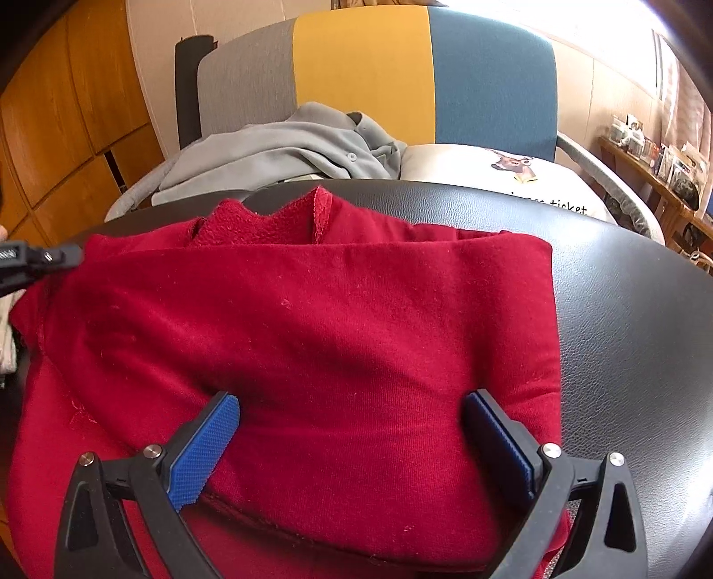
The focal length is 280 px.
**Question:** Between the white printed pillow at (499, 169) and the red sweatshirt at (339, 339), what's the distance, in centimetres? Leave out the unit.
**Answer:** 51.5

**Question:** what is distance of the red sweatshirt at (339, 339) to the camera
[centimetres] Leave out the unit.
**Answer:** 11.3

**Question:** What's the camera's distance to the grey garment at (285, 147), in centimetres? Leave out the unit.
**Answer:** 48.7

**Question:** Compute the depth of pixel (566, 429) in camera coordinates. [centimetres] Leave out the unit.
**Answer:** 10.0

**Question:** Could you check if pixel (571, 259) is closer to the camera than 27 centimetres?
**Answer:** Yes

**Question:** Let me check the distance from the grey garment at (285, 147) to pixel (514, 184). [centimetres] Leave out the unit.
**Answer:** 45.9

**Question:** Order pixel (558, 204) and pixel (365, 82) by distance to the camera: which is closest?
**Answer:** pixel (558, 204)

